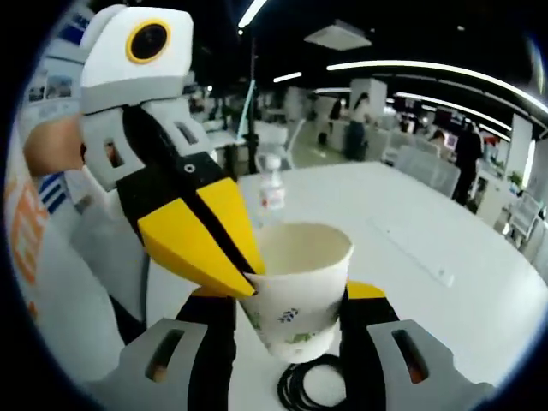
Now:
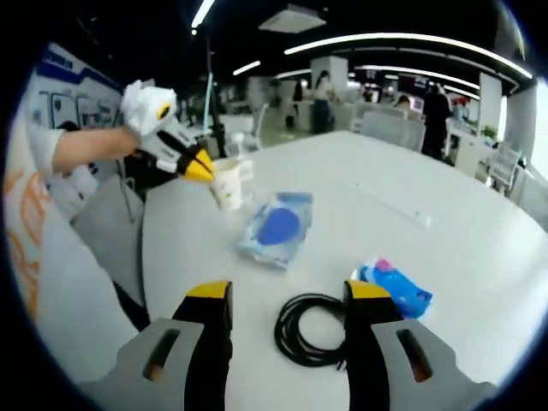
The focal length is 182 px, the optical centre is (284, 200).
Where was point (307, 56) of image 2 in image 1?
[349, 75]
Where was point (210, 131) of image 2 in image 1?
[243, 141]
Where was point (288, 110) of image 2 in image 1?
[322, 126]
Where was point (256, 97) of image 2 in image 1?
[293, 108]
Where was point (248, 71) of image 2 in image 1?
[289, 81]
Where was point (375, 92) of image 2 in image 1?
[411, 123]
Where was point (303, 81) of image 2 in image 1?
[342, 101]
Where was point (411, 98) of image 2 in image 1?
[445, 134]
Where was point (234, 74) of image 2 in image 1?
[274, 81]
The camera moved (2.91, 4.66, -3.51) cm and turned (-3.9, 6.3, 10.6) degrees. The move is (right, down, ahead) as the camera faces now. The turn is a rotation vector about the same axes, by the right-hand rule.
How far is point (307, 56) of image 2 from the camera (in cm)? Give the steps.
Same point in image 1: (349, 75)
Lens distortion: too large to triangulate
Estimated depth ≈ 351.2 cm
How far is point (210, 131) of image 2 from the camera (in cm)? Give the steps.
Same point in image 1: (243, 141)
Lens distortion: too large to triangulate
Estimated depth ≈ 67.7 cm
